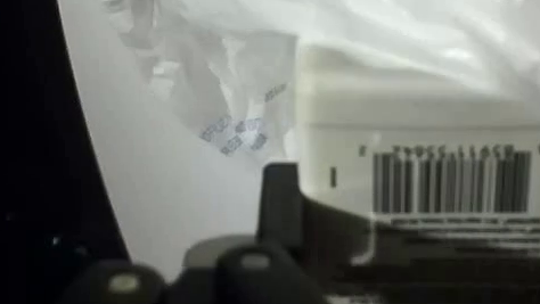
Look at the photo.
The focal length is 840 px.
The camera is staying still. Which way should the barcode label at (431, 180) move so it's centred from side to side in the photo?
Left.
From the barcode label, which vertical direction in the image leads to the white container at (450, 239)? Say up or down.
Down.
